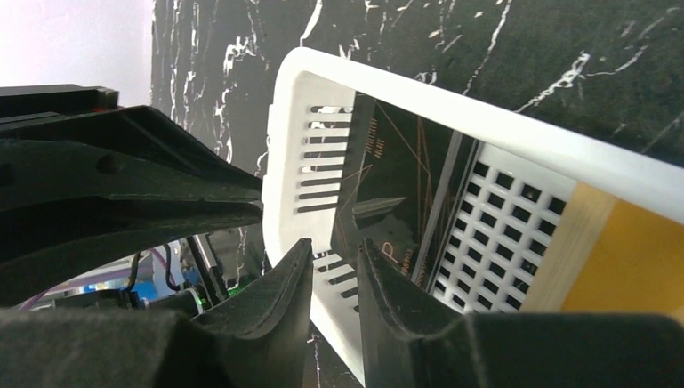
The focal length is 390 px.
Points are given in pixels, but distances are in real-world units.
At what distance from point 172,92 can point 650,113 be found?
1.525ft

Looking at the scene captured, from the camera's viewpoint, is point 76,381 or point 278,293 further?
point 278,293

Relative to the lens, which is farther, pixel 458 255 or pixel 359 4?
pixel 359 4

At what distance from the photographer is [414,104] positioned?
0.106 meters

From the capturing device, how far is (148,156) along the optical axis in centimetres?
18.3

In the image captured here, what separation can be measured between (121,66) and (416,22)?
0.501 meters

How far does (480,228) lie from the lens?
0.136 meters

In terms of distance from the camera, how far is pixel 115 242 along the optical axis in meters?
0.163

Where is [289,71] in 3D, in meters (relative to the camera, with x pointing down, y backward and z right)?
(-0.050, -0.157, -0.021)

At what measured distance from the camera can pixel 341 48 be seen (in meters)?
0.193

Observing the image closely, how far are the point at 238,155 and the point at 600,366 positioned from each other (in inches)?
12.14

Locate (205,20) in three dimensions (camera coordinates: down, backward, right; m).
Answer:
(-0.152, -0.337, -0.121)

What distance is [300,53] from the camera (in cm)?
14.9

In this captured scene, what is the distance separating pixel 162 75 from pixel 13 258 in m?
0.410

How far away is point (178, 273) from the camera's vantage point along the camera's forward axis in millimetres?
504

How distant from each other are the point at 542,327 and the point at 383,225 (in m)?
0.138

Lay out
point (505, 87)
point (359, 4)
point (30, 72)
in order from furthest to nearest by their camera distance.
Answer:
point (30, 72), point (359, 4), point (505, 87)

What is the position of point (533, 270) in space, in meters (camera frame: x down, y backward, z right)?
(0.025, -0.124, 0.061)

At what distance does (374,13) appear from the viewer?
0.171 meters

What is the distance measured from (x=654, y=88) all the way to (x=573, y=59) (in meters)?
0.022

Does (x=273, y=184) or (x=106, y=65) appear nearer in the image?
(x=273, y=184)

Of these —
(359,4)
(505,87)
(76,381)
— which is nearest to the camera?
(76,381)

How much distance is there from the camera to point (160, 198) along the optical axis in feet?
0.552
